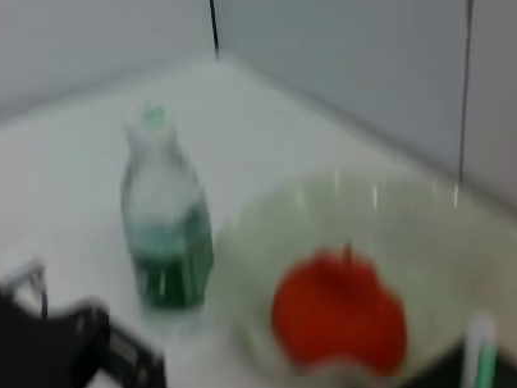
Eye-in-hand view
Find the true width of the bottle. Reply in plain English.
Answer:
The bottle has a width of 5.8 centimeters.
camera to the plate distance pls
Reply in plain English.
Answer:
Seen from the camera, the plate lies at a depth of 57.8 centimeters.
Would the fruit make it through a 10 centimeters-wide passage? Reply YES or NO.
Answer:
YES
